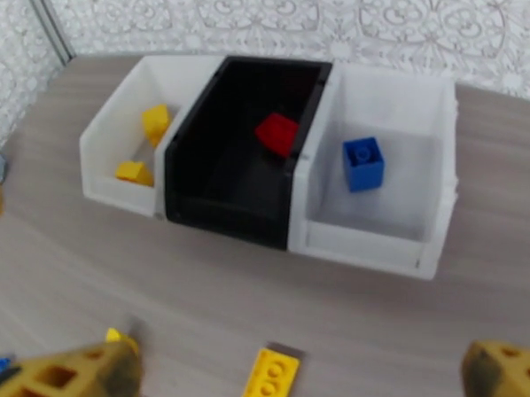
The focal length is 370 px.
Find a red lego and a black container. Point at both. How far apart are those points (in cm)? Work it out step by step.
Red lego: pixel (277, 130), depth ≈ 38.2 cm
Black container: pixel (228, 187), depth ≈ 37.2 cm
Offset in the image plane ≈ 7.7 cm
Depth offset = 38.2 − 37.2 = 1.0 cm
Total distance = √(offset in the image plane² + depth offset²) = √(7.7² + 1.0²) = 7.8 cm
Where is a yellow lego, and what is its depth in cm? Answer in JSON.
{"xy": [268, 389], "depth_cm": 25.1}
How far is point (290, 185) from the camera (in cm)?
28.4
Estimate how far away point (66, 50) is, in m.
0.633
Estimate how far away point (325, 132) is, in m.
0.314
